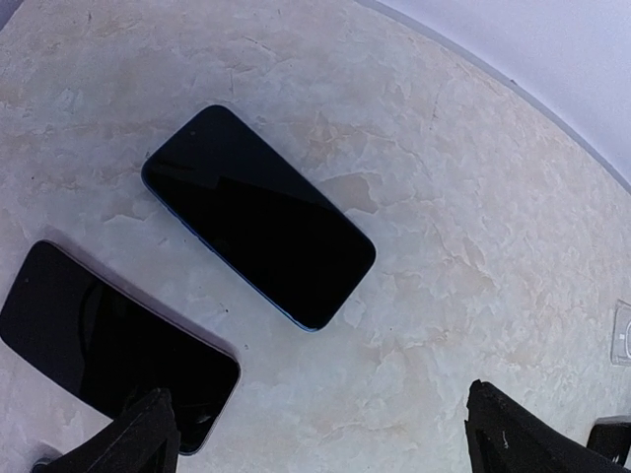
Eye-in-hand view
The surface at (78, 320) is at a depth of 16.1 cm.
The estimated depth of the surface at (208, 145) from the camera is 20.1 cm.
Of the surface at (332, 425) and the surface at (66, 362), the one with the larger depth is the surface at (332, 425).
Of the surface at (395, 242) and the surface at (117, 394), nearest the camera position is the surface at (117, 394).
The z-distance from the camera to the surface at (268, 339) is 20.1 cm.
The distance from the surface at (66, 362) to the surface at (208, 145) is 15.6 cm.
